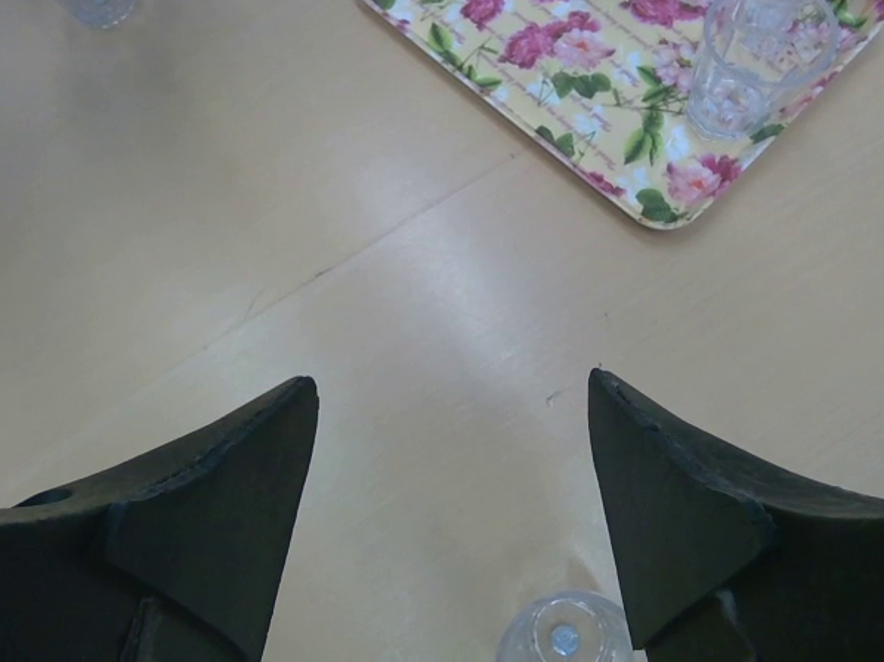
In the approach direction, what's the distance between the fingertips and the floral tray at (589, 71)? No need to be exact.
27 centimeters.
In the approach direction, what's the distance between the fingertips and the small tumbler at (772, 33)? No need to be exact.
28 centimeters.
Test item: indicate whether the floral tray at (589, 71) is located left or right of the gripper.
Right.
